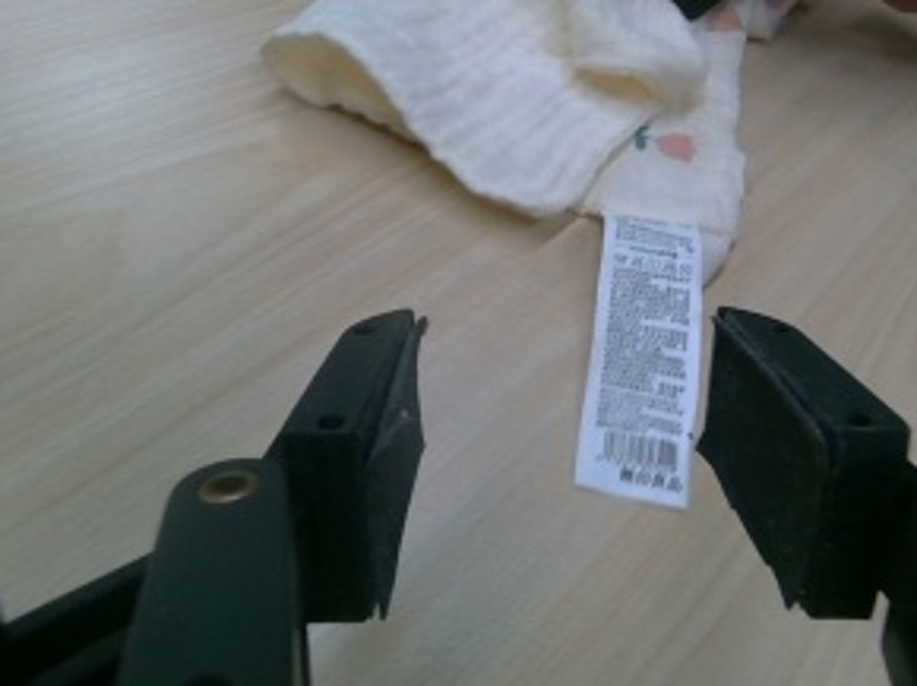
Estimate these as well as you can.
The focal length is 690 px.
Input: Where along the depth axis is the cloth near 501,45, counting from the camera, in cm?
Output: 24.2 centimeters
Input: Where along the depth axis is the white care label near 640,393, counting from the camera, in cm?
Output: 18.2 centimeters
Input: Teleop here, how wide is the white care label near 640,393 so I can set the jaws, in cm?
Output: 3.0 centimeters
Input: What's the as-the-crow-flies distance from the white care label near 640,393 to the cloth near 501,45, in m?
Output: 0.136 meters
